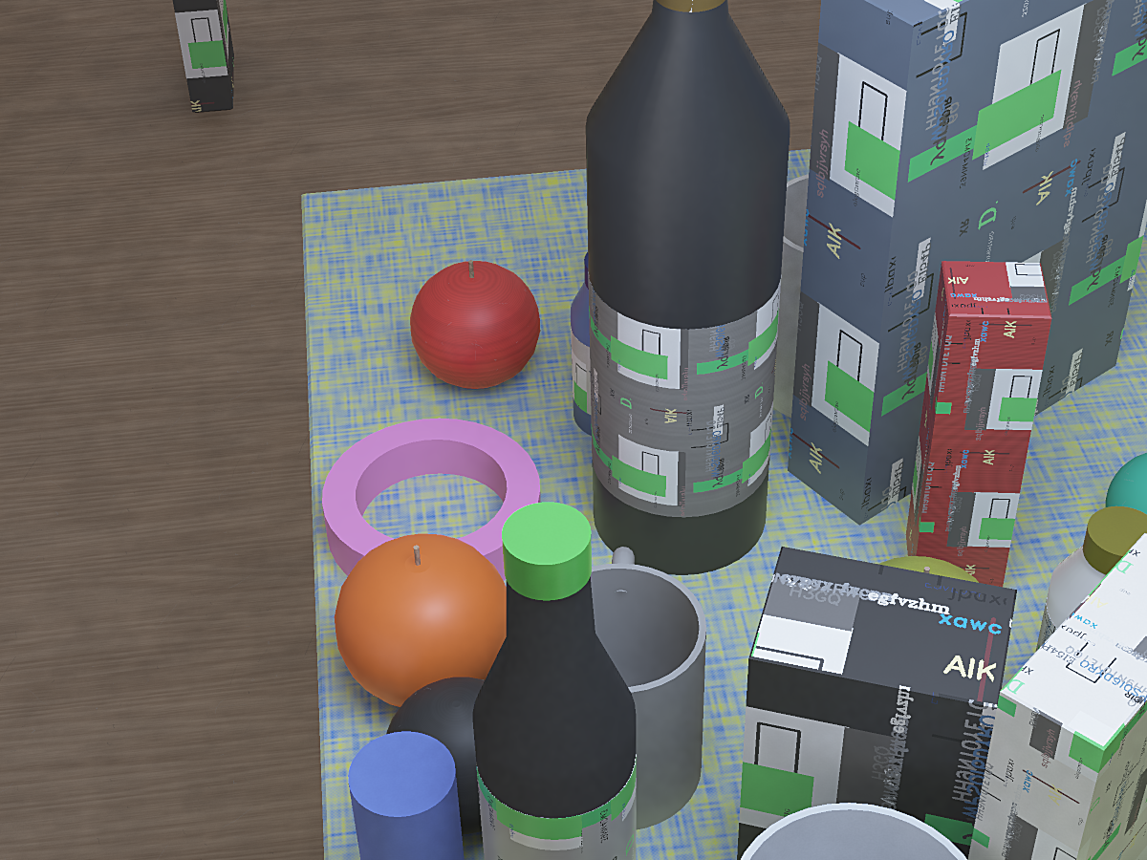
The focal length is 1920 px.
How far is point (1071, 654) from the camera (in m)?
0.648
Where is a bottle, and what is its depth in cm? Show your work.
Position in the image: (553, 707)
Edges: (484, 683), (623, 680)
Size in the image = √((623 - 484)² + (683 - 680)²) = 139 px
True size ≈ 5.0 cm
Distance from the camera = focal length × true size / size in the image = 1920 × 5.0 / 139 = 69.1 cm
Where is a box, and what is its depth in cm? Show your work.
Position in the image: (978, 414)
Edges: (921, 412), (1031, 426)
Size in the image = √((1031 - 921)² + (426 - 412)²) = 111 px
True size ≈ 5.2 cm
Distance from the camera = focal length × true size / size in the image = 1920 × 5.2 / 111 = 89.9 cm
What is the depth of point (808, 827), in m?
0.702
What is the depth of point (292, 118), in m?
2.430
